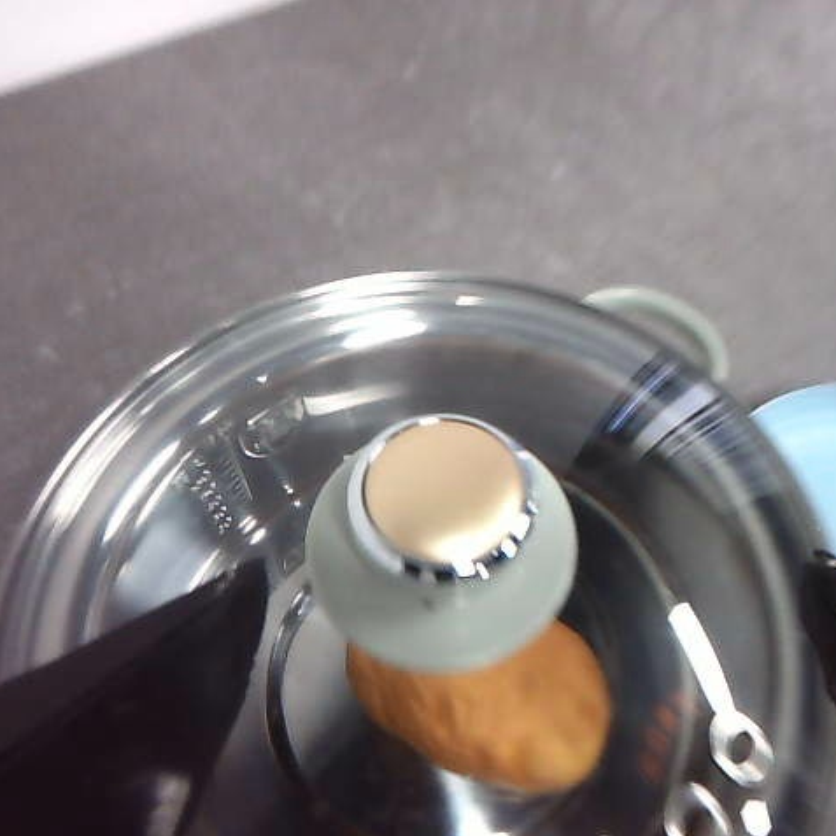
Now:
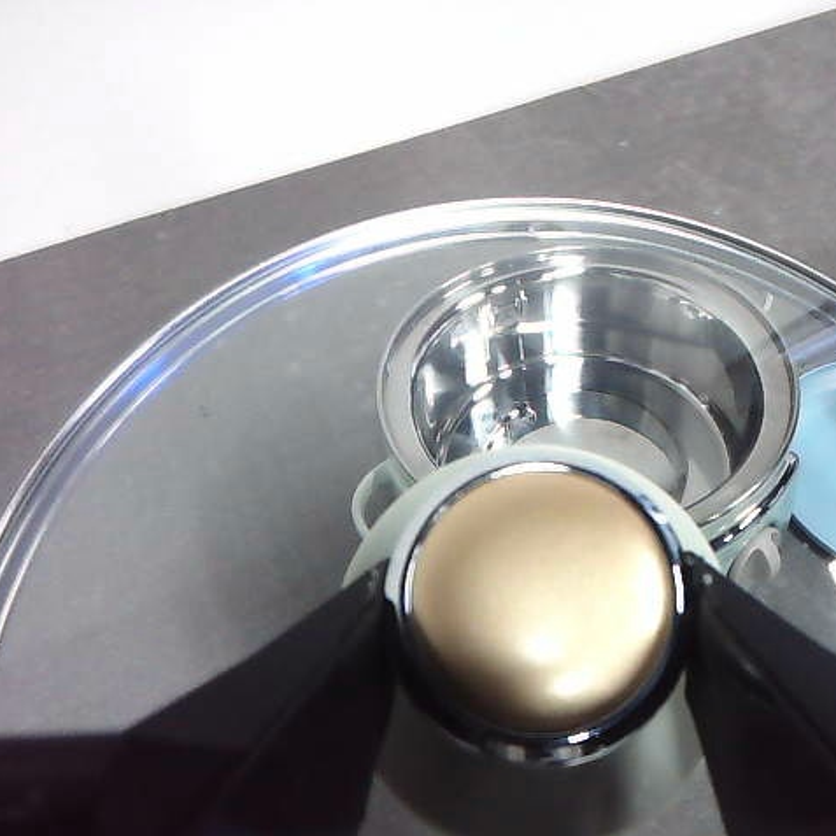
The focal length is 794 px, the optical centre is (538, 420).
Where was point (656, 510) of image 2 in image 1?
moved
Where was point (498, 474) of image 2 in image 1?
moved
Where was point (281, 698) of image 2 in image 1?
on the gripper
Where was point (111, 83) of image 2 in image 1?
out of view
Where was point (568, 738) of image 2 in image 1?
moved
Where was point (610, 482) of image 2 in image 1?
moved
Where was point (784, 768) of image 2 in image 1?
on the gripper
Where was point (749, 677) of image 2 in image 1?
on the gripper
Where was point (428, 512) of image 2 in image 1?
moved
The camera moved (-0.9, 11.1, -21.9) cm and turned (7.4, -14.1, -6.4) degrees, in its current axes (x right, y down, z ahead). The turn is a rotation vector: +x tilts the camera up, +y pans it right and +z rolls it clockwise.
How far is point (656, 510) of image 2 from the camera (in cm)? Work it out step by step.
Same point in image 1: it moved, so can't triangulate
Depth by eye ≈ 11.6 cm
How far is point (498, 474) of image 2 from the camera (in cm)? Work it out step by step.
Same point in image 1: it moved, so can't triangulate
Depth by eye ≈ 11.7 cm
